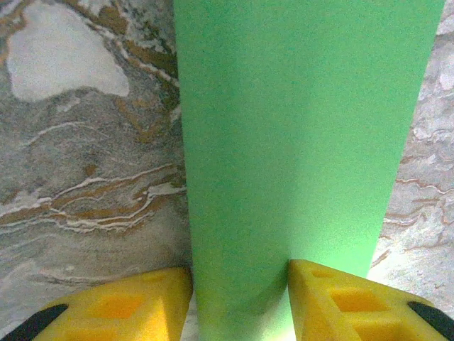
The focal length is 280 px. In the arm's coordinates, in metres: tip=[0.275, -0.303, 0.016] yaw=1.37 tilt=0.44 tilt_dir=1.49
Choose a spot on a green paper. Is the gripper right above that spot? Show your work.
Green paper: pixel (300, 90)
Going straight down, the gripper lands at: (234, 275)
Offset right in the picture: about 0.019 m
Offset up in the picture: about 0.059 m
Picture right, in the arm's axes = (cos(yaw), sin(yaw)) = (cos(1.37), sin(1.37)) = (0.199, 0.980)
Picture up, in the arm's axes = (-sin(yaw), cos(yaw)) = (-0.980, 0.199)
Move = offset right * picture right + offset up * picture up = 0.019 * (0.199, 0.980) + 0.059 * (-0.980, 0.199) = (-0.054, 0.030) m
New position = tip + move = (0.275, -0.303) + (-0.054, 0.030) = (0.221, -0.273) m
Length of the move = sqrt((-0.054)^2 + 0.030^2) = 0.062 m
Lined up (within 0.02 m)? 0.062 >= 0.02, so no
